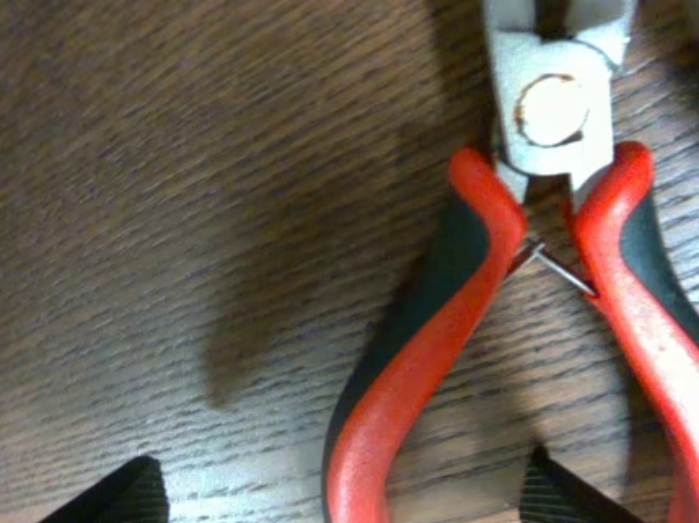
**Question:** In the wrist image, what vertical offset does the pliers at [551, 72] have from the end effector's pointing axis?
**Answer:** Up 6.9 cm

**Question:** Operator check: the pliers at [551, 72] left or right of TCP?
**Answer:** Right

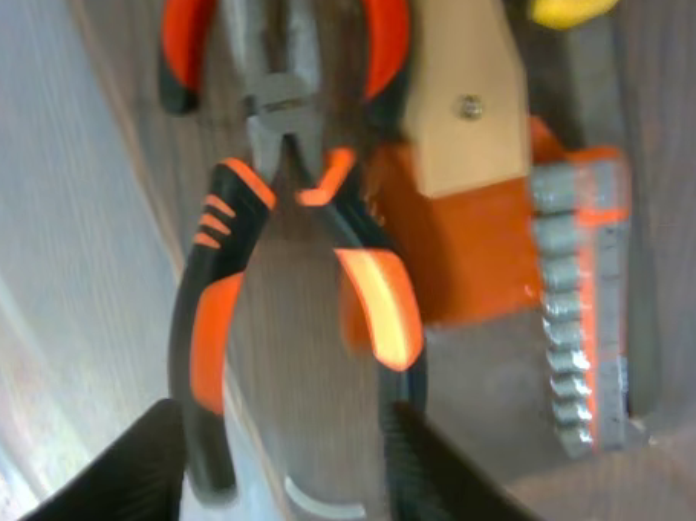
**Question:** Operator check: the pliers at [400, 346] left or right of TCP?
**Answer:** Right

